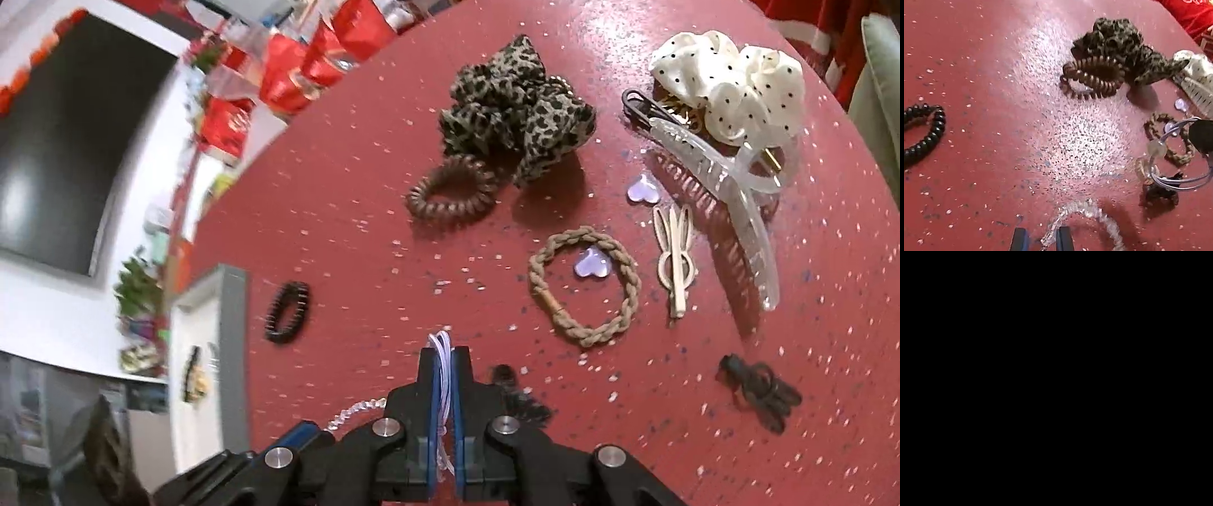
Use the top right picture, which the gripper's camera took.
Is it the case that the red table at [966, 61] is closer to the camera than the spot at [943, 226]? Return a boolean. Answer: False
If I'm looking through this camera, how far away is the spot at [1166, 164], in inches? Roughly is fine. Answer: 9 inches
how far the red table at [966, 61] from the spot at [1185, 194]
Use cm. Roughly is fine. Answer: 24 centimeters
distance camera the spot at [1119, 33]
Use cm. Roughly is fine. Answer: 26 centimeters
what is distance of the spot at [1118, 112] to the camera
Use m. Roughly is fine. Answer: 0.24 meters
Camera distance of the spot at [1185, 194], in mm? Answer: 206 millimeters
